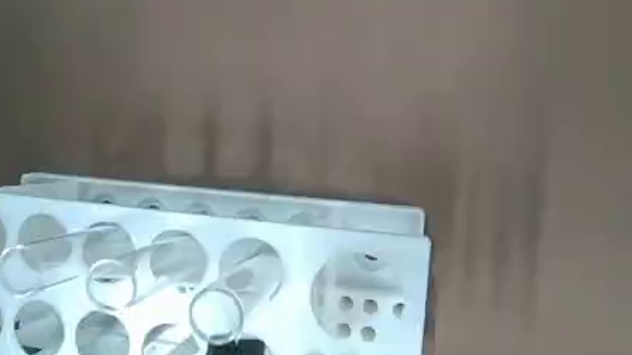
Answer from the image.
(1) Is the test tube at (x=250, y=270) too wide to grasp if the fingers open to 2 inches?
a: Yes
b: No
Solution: b
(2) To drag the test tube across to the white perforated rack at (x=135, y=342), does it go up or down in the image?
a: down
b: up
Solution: a
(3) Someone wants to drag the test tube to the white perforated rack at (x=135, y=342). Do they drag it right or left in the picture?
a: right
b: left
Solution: b
